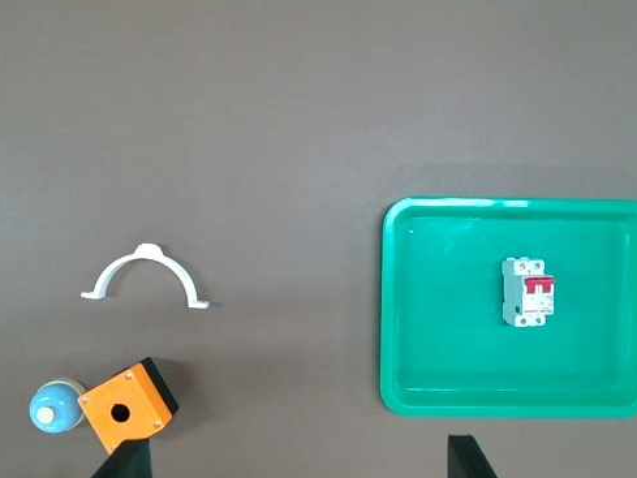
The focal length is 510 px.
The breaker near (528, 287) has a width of 5.7 cm.
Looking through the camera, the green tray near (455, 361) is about 63.1 cm away.
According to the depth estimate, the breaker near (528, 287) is 55.6 cm from the camera.
